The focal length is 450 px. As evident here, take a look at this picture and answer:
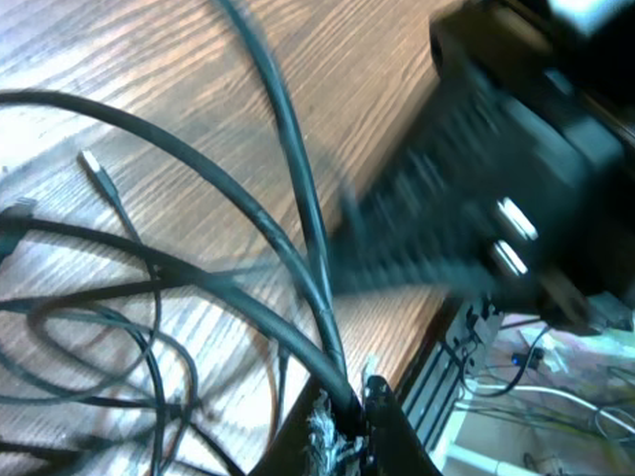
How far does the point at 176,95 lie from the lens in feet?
1.014

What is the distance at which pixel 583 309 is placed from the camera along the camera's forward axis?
0.423 ft

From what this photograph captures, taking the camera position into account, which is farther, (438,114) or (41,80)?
(41,80)

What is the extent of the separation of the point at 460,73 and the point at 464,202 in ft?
0.129

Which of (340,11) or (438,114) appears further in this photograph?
(340,11)

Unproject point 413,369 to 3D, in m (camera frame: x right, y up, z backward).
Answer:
(0.093, -0.127, -0.423)

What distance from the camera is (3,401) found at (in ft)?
0.824

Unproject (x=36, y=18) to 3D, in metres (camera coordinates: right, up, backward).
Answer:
(-0.158, 0.124, -0.265)

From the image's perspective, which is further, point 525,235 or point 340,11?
point 340,11

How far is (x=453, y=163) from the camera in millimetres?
117

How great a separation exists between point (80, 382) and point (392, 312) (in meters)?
0.255

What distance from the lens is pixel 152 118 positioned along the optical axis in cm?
30.0

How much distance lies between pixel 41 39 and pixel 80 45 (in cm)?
1.9

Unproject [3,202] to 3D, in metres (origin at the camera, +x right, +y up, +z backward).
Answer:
(-0.168, 0.019, -0.254)

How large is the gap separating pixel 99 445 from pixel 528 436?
2.159 m

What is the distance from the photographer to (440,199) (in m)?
0.121

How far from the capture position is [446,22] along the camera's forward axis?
0.139m

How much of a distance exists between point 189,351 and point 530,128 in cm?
26.6

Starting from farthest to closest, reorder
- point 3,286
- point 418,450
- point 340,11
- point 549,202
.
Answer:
point 340,11 → point 3,286 → point 549,202 → point 418,450

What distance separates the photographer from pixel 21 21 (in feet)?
0.856

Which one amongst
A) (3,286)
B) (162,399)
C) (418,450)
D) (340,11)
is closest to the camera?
(418,450)

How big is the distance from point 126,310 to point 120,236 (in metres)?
0.046

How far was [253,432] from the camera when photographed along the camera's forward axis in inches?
13.09
